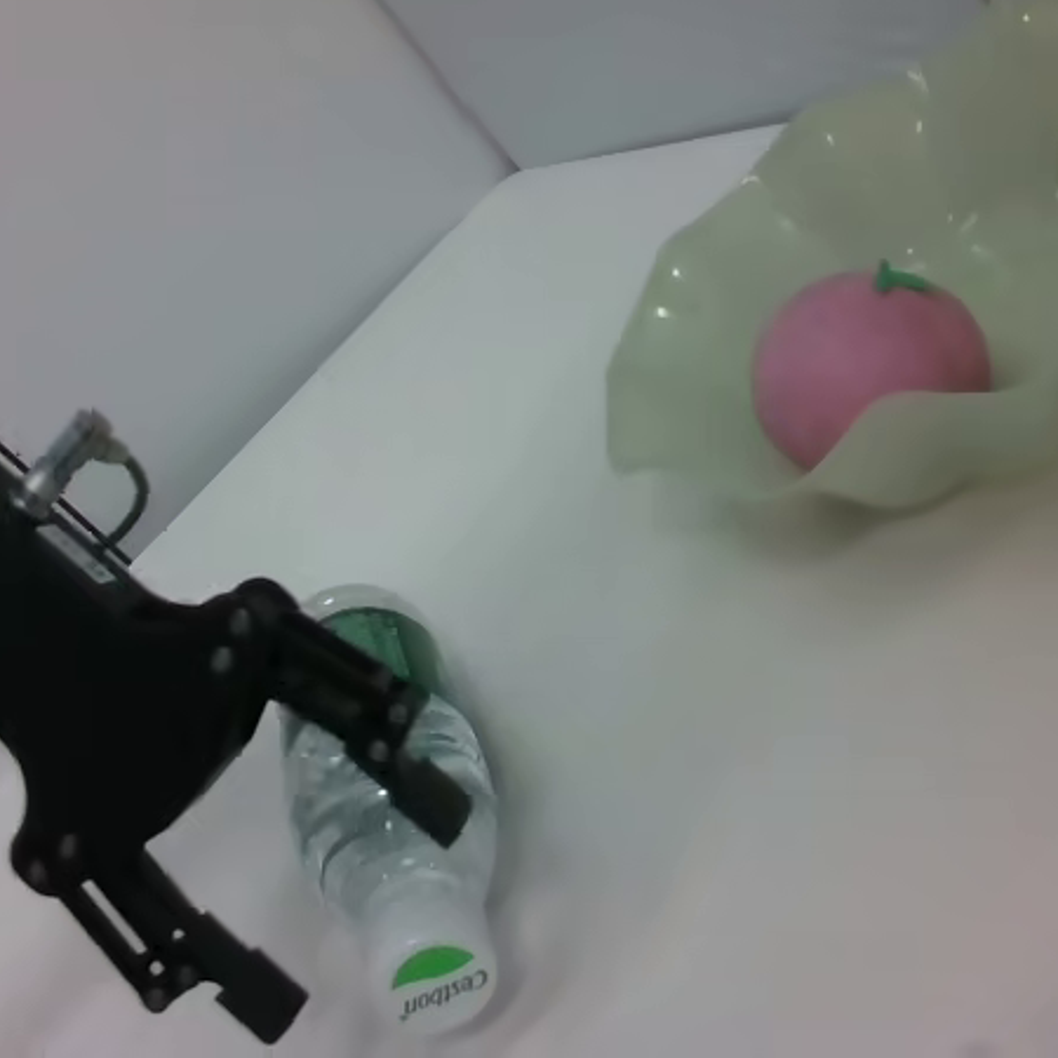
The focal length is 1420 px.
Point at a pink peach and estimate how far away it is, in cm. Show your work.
Location: (873, 367)
Opposite edges: (755, 402), (963, 308)
Span in the image = √((963 − 755)² + (402 − 308)²) = 228 px
True span ≈ 6.3 cm
Distance from the camera = focal length × true span / span in the image = 1420 × 6.3 / 228 = 39.2 cm
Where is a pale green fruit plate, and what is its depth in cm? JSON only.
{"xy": [706, 318], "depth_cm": 49.4}
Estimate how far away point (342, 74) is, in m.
0.867
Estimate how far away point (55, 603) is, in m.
0.316
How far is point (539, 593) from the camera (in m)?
0.515
